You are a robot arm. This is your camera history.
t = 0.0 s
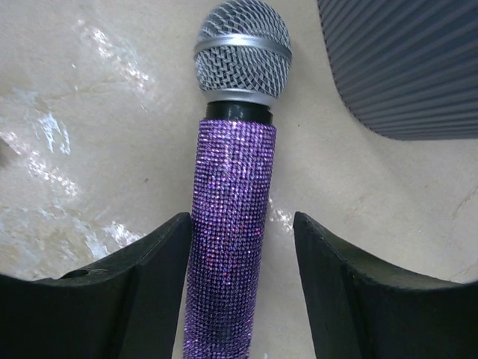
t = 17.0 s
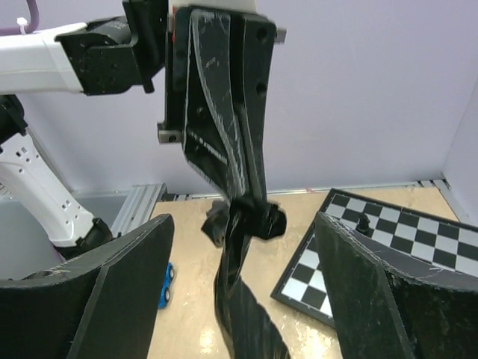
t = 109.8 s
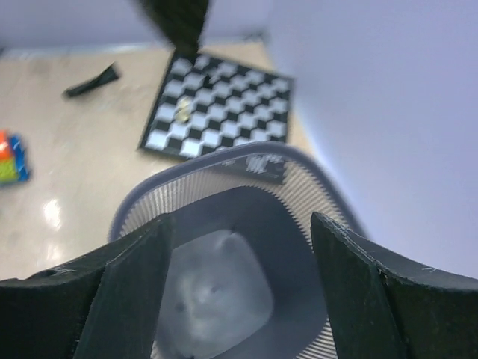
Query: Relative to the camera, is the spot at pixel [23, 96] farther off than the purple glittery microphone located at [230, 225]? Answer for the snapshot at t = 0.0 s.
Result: yes
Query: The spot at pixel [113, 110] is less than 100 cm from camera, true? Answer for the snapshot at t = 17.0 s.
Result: yes
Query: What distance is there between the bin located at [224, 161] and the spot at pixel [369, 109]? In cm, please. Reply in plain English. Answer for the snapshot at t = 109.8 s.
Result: The distance is about 40.5 cm.
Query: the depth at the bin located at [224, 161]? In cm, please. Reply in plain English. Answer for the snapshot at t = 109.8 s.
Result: 32.6 cm from the camera.
